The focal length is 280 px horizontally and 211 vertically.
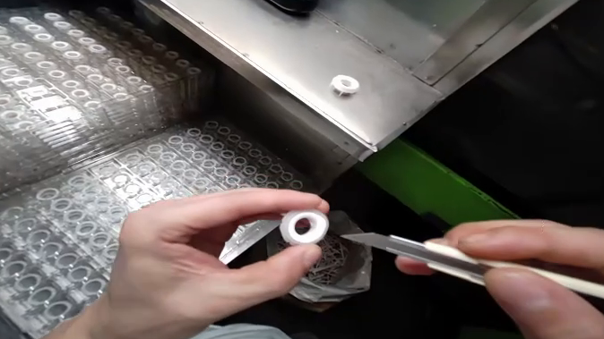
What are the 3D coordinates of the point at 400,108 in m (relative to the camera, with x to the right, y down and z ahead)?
(0.097, -0.081, 0.269)

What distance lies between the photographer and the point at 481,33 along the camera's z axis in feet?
0.771

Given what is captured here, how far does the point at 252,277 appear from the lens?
0.130 metres

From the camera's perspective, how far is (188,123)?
1.992 ft

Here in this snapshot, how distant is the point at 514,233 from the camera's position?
0.324ft

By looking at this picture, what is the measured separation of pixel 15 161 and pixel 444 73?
584mm

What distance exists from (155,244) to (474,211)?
0.608 meters

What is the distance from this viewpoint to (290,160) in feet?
1.984

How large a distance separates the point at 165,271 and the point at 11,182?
512 mm

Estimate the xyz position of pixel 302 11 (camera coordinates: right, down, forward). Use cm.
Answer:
(0.0, -24.0, 30.8)

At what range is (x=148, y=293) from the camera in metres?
0.126

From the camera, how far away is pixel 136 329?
5.09 inches

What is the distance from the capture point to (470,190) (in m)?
0.537

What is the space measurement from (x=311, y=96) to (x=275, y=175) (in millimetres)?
387

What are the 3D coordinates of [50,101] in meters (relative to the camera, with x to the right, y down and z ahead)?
(-0.379, -0.137, 0.428)

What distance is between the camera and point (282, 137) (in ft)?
1.954
